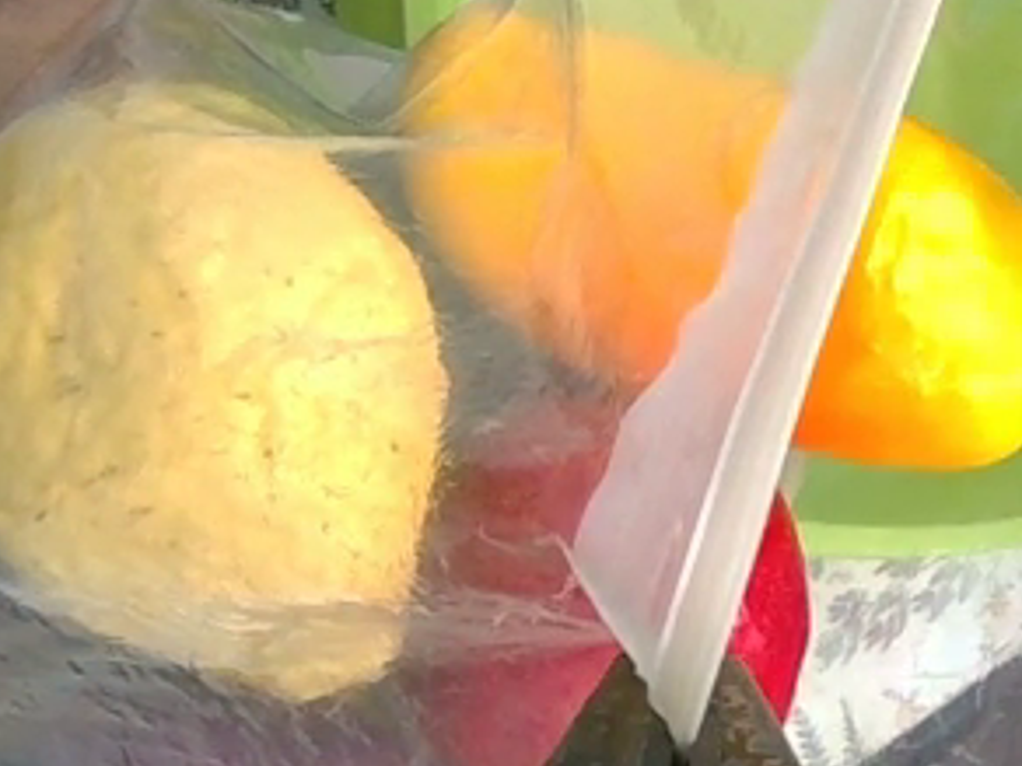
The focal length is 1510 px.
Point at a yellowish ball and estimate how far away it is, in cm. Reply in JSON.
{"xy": [173, 365], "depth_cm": 19.3}
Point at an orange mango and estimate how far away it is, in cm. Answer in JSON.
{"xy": [596, 131], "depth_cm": 20.6}
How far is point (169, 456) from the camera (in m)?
0.194
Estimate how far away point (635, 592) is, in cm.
13.3
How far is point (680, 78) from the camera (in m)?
0.196
